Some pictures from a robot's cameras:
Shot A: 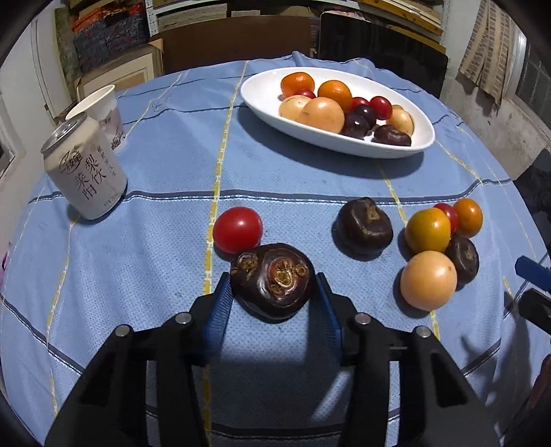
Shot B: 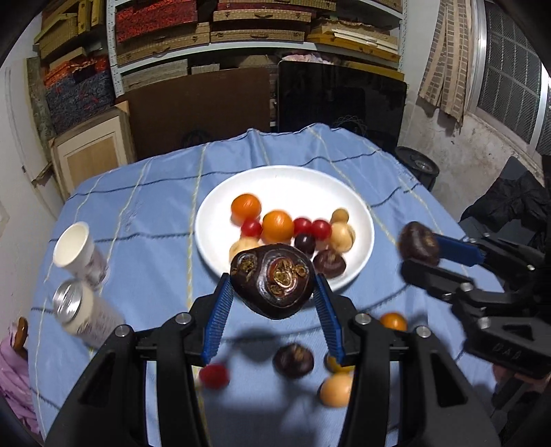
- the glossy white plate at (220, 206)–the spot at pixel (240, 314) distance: 17cm.
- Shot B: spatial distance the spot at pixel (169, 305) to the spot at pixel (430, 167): 161cm.
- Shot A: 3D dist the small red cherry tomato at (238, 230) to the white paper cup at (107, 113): 22cm.
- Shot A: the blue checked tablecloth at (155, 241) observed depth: 14cm.
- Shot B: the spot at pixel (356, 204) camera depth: 33cm.
